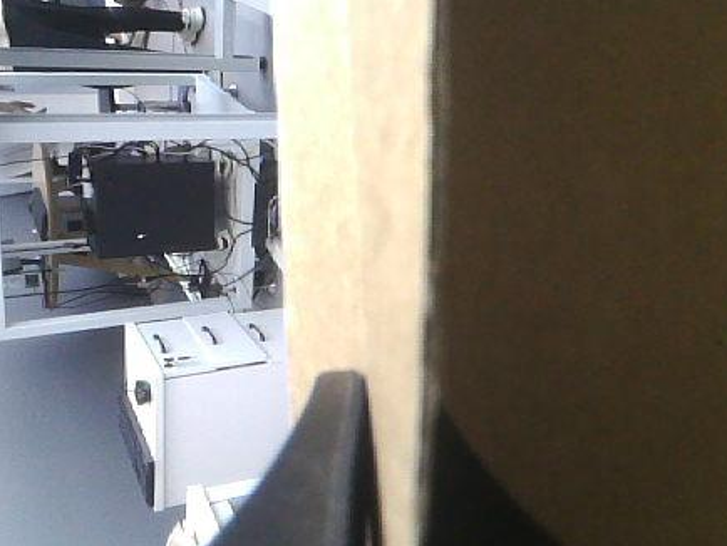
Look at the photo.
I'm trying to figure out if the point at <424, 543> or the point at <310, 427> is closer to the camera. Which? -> The point at <424, 543>.
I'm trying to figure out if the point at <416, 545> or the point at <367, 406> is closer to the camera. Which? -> The point at <416, 545>.
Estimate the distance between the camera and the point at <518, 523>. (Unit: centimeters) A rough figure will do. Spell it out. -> Eight centimetres.
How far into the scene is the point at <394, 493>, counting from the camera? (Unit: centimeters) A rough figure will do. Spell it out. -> Nine centimetres.
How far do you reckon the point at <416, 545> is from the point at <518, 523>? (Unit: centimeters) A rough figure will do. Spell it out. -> One centimetre.
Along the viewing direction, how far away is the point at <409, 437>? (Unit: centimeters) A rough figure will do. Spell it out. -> Ten centimetres.
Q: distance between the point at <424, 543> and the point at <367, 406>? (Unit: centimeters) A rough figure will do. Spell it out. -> Three centimetres.
